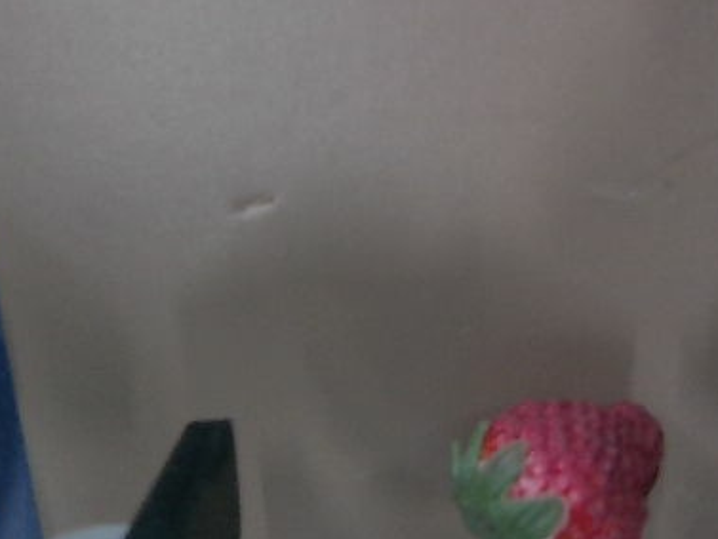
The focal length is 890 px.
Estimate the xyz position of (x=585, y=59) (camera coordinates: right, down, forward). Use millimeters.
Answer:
(35, -32, 134)

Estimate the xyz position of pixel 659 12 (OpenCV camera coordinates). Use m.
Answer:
(0.045, -0.039, 0.131)

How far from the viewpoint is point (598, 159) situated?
0.14 m

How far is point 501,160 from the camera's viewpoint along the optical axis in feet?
0.46

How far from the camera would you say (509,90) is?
5.39 inches

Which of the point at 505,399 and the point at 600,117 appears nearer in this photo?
the point at 600,117

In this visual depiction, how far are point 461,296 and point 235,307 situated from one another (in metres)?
0.04

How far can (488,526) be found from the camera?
14.2 cm

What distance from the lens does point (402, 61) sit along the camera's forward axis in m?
0.14

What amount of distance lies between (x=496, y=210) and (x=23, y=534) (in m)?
0.11

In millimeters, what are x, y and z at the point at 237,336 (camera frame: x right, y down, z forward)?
(-21, 11, 156)

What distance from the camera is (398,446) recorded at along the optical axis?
0.16 meters

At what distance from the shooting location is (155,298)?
0.506 feet

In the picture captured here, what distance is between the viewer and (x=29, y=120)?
144mm

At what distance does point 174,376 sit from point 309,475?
0.03m

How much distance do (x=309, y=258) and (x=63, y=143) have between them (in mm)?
43

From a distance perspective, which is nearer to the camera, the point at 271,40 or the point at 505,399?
the point at 271,40

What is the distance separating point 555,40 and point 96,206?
78 millimetres

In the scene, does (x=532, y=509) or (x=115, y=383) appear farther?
(x=115, y=383)

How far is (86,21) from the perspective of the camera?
138 millimetres
